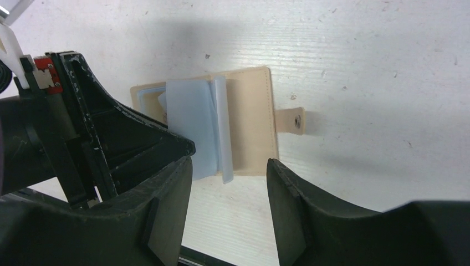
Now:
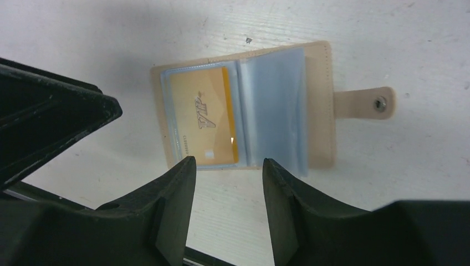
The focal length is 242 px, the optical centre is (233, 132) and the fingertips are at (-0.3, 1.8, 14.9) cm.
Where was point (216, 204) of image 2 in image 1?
[197, 202]
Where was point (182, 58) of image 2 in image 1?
[156, 77]
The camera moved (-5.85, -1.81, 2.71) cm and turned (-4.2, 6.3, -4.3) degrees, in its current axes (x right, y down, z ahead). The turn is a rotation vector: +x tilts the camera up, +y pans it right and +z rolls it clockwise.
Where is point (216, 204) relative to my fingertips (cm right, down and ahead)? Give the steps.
Match in image 1: (197, 202)
Lens distortion: small
With the camera's turn undone = (197, 202) rotated by (4.2, -6.3, 4.3) degrees = (166, 181)
Parallax in x = 166 − 216 = -50 px
Pixels from centre = 166 − 233 = -67 px
Depth = (focal length × move right − pixels from centre × move ahead) ÷ parallax = (242 × (-5.85) − (-67) × 2.71) ÷ (-50) = (-1415.7 − (-181.57)) ÷ (-50) = -1234.13 ÷ (-50) = 24.7 cm
Right of the camera = (x − centre x) × depth ÷ focal length = (216 − 233) × 24.7 ÷ 242 = -1.7 cm
Down from the camera = (y − centre y) × depth ÷ focal length = (204 − 132) × 24.7 ÷ 242 = 7.3 cm
Offset = (right, down, depth) − fingertips = (-1.7, 7.3, 24.7) − (-0.3, 1.8, 14.9) = (-1.4, 5.5, 9.8) cm
Would closing now pinch that exact spot? no
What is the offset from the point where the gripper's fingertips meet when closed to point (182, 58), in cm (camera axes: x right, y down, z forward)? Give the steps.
Match in image 1: (156, 77)
Lens distortion: small
With the camera's turn undone = (156, 77) rotated by (4.2, -6.3, 4.3) degrees = (129, 48)
Parallax in x = 129 − 182 = -53 px
Pixels from centre = 129 − 233 = -104 px
Depth = (focal length × move right − pixels from centre × move ahead) ÷ parallax = (242 × (-5.85) − (-104) × 2.71) ÷ (-53) = (-1415.7 − (-281.84)) ÷ (-53) = -1133.86 ÷ (-53) = 21.4 cm
Right of the camera = (x − centre x) × depth ÷ focal length = (182 − 233) × 21.4 ÷ 242 = -4.5 cm
Down from the camera = (y − centre y) × depth ÷ focal length = (58 − 132) × 21.4 ÷ 242 = -6.5 cm
Offset = (right, down, depth) − fingertips = (-4.5, -6.5, 21.4) − (-0.3, 1.8, 14.9) = (-4.2, -8.3, 6.5) cm
Would closing now pinch that exact spot? no
